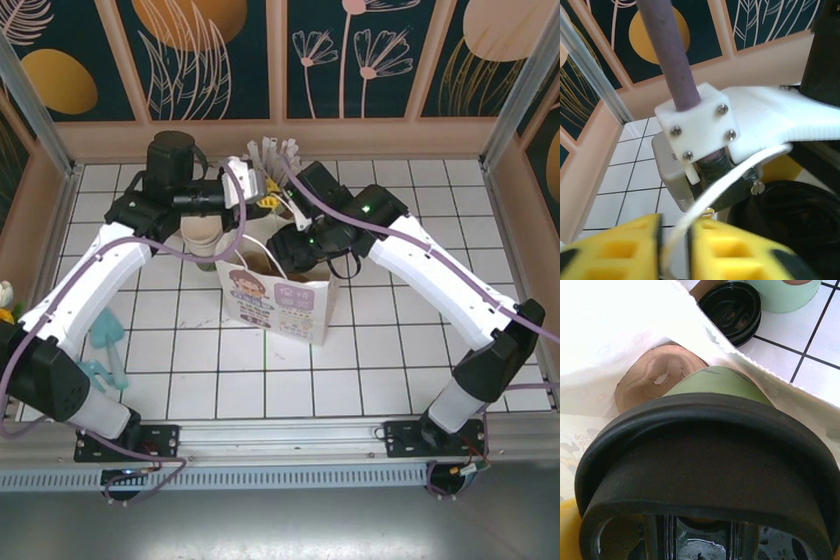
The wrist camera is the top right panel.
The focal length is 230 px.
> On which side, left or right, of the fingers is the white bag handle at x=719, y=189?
Right
